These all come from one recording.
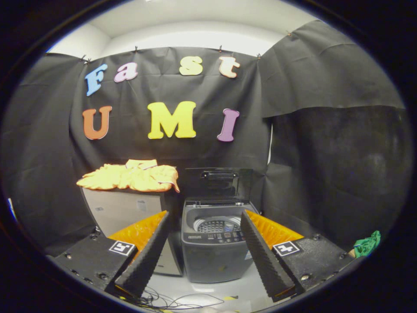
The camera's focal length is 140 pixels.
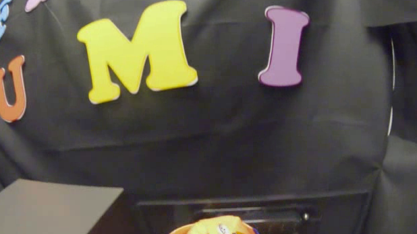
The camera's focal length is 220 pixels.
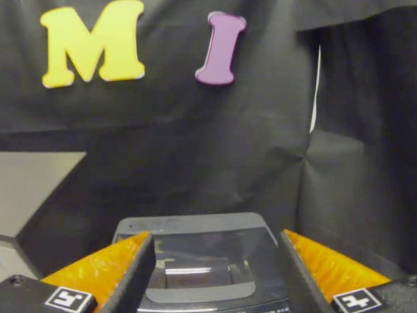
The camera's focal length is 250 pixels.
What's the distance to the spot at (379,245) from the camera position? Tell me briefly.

23.7 inches, roughly.

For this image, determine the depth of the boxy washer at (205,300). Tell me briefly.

Around 15.9 inches.

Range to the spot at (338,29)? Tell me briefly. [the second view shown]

Its depth is about 20.6 inches.

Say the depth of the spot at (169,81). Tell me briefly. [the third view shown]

Around 30.9 inches.

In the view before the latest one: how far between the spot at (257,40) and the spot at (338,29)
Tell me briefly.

Straight line: 10.4 inches.

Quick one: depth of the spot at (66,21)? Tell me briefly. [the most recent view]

Maybe 23.8 inches.

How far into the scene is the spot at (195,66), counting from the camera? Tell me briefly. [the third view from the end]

About 35.5 inches from the camera.

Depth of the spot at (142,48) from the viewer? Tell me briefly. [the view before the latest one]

23.0 inches, roughly.

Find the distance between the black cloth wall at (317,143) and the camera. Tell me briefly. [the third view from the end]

Estimated at 24.2 inches.

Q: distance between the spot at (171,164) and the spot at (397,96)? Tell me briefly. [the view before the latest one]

Approximately 29.8 inches.

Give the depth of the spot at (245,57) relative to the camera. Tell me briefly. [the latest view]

Around 32.0 inches.

